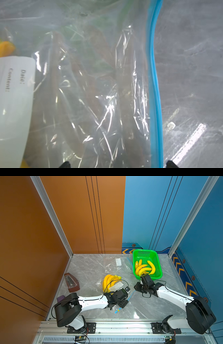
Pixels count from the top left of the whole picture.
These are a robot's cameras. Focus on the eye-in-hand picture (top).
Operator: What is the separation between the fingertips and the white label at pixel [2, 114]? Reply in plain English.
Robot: Right now, the white label at pixel [2, 114] is 4.4 inches from the gripper tips.
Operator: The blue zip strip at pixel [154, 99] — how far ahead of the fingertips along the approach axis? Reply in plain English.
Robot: Projected onto the approach axis, the distance from the fingertips to the blue zip strip at pixel [154, 99] comes to 2.5 inches.
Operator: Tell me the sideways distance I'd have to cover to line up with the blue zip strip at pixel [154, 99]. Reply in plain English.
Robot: Laterally, the blue zip strip at pixel [154, 99] lies away from the gripper tips by 1.7 inches right.
